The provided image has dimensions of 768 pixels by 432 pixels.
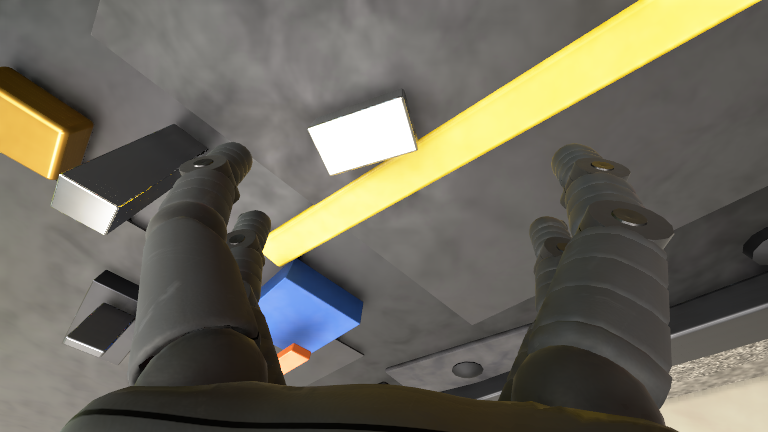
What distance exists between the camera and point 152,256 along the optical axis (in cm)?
6.2

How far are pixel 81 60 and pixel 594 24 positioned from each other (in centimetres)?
45.1

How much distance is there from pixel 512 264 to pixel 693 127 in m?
0.214

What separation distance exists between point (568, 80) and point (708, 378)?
3042 mm

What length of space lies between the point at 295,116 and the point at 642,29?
0.294 meters

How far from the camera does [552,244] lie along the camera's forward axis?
4.69 inches

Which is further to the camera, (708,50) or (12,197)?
(12,197)

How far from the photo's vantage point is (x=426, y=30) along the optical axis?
8.98 inches

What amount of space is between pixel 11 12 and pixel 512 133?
0.460 m

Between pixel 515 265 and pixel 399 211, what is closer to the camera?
pixel 399 211

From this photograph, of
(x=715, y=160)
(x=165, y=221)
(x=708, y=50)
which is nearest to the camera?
(x=165, y=221)

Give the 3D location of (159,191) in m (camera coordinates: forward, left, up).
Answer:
(0.264, 0.210, 0.023)

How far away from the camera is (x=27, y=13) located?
0.246 meters

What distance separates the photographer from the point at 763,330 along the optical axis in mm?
358

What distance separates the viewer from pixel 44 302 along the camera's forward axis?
0.482 meters

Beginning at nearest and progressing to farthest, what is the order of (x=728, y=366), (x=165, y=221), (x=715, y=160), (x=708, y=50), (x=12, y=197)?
(x=165, y=221) → (x=708, y=50) → (x=715, y=160) → (x=12, y=197) → (x=728, y=366)

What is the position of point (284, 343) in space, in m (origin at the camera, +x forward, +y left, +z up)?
(0.448, 0.158, -0.203)

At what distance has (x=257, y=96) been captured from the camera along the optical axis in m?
0.266

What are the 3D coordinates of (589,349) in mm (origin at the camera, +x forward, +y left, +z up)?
(43, -32, -21)

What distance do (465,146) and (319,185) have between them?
16.1 centimetres

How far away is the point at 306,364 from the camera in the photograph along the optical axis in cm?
54.4

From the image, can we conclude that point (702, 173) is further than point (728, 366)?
No

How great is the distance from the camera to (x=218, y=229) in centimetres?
8.0
